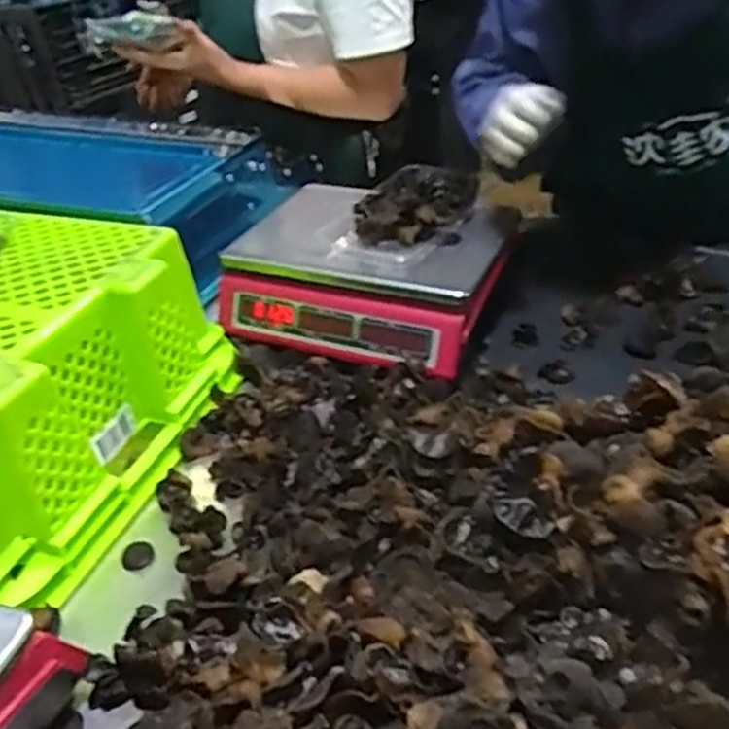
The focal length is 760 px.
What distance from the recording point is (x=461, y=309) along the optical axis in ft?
2.56

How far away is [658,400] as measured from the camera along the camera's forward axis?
0.49 metres

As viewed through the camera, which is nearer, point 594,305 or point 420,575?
point 420,575

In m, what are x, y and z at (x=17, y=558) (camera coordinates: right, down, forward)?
(-0.269, 0.150, 0.593)

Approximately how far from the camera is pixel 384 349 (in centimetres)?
81.7

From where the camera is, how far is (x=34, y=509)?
0.59m

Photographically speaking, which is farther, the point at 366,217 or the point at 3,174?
the point at 3,174

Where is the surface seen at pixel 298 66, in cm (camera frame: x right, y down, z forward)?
(-10.1, -45.9, 117.7)

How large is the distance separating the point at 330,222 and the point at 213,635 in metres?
0.50

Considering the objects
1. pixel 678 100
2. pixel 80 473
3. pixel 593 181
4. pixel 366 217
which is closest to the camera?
pixel 80 473

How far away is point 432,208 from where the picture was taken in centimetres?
83.0

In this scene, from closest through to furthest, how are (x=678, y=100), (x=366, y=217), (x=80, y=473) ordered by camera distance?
(x=80, y=473) < (x=366, y=217) < (x=678, y=100)

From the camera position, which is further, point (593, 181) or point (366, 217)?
point (593, 181)

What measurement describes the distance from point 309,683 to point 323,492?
0.21 metres

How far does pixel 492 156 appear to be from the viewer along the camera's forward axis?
2.567 ft

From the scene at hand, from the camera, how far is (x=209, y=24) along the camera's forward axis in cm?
119.7

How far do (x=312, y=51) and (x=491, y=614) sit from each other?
3.274 feet

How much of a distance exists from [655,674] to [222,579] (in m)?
0.30

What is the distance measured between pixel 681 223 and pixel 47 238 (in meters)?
0.84

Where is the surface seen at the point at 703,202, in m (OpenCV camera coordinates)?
(0.474, -0.226, 1.070)

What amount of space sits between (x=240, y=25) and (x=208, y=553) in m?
0.93

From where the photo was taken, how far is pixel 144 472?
0.70 meters

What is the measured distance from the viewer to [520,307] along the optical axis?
904mm
